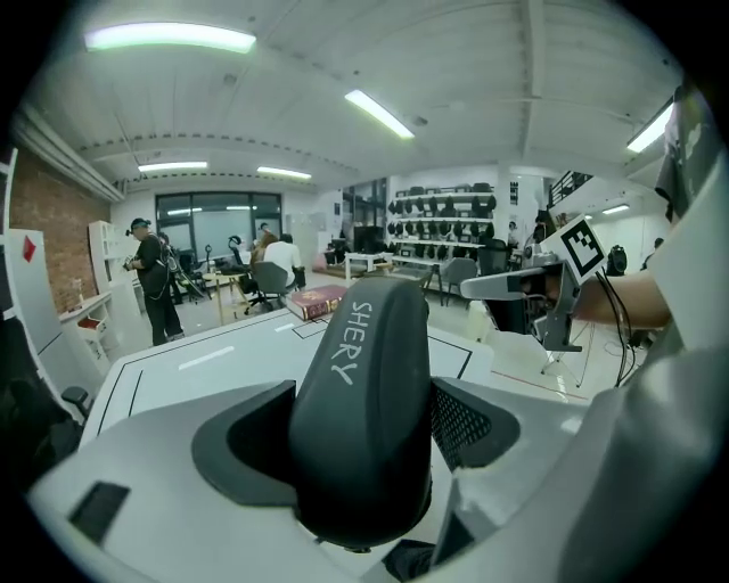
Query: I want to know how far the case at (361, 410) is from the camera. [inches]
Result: 2.8
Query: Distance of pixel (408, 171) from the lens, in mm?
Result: 3599
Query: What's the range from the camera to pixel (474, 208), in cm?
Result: 236.0
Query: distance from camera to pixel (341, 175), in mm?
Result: 4033
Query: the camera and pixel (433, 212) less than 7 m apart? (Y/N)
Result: Y
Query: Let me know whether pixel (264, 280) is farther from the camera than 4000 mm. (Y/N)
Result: N
